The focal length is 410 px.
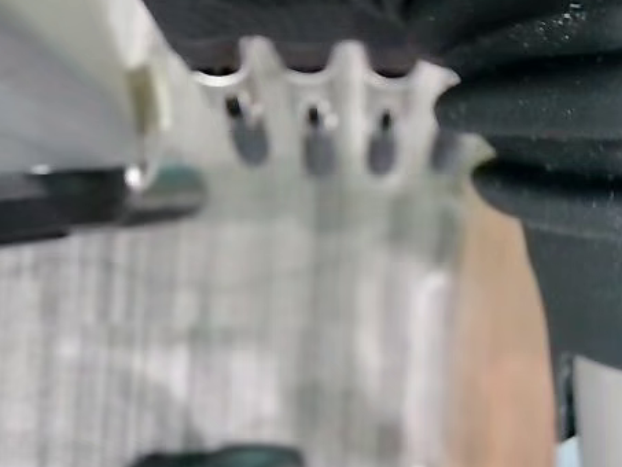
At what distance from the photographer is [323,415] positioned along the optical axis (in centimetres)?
49.7

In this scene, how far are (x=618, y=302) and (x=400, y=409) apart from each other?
49.2 centimetres

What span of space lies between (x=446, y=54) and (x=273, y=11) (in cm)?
3.8

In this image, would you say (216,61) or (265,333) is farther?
(265,333)

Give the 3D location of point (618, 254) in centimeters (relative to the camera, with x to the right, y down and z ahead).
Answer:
(4.8, 0.3, 6.2)

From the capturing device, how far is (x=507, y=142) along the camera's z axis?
2.81 inches

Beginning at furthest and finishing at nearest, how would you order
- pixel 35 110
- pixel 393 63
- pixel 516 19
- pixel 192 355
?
pixel 192 355, pixel 35 110, pixel 393 63, pixel 516 19

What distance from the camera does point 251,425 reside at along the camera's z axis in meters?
0.491

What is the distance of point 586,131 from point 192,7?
0.253ft

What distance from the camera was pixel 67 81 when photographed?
168 millimetres

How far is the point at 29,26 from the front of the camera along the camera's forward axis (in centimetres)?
13.5

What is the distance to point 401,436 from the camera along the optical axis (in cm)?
50.4

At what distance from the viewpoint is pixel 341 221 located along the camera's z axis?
50.9cm

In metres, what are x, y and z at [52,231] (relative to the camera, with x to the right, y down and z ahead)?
(-0.150, -0.001, 0.250)

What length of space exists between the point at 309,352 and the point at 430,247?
0.201 metres

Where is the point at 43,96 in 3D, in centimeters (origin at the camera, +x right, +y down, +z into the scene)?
(-9.8, -5.0, 16.1)

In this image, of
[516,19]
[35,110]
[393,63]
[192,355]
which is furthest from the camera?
[192,355]

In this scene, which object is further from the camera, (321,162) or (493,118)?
(321,162)

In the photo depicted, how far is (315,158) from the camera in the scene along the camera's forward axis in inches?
6.79

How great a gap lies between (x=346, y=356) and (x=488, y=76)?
47.3 cm

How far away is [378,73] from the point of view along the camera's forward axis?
0.119 metres

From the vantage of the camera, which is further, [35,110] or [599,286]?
[35,110]
